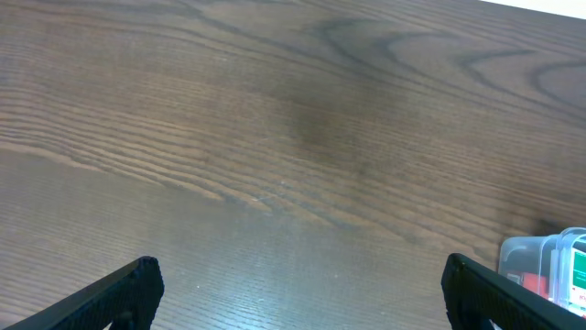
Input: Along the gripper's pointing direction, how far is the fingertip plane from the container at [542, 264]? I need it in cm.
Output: 15.2 centimeters
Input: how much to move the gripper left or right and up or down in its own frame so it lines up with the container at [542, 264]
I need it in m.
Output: Right: 0.249 meters and down: 0.148 meters
